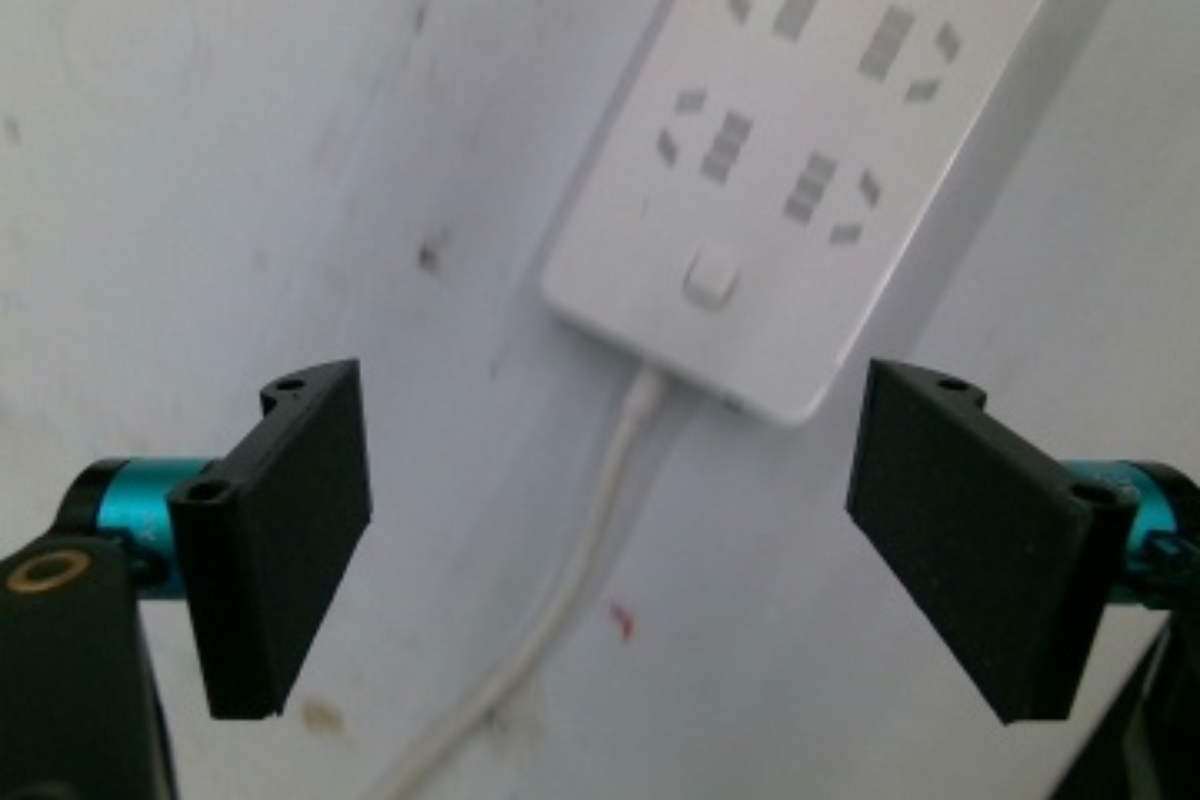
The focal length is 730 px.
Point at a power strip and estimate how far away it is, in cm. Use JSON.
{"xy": [805, 105], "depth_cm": 19.4}
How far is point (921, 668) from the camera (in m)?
0.233
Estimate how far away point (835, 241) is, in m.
0.196
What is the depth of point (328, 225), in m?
0.241
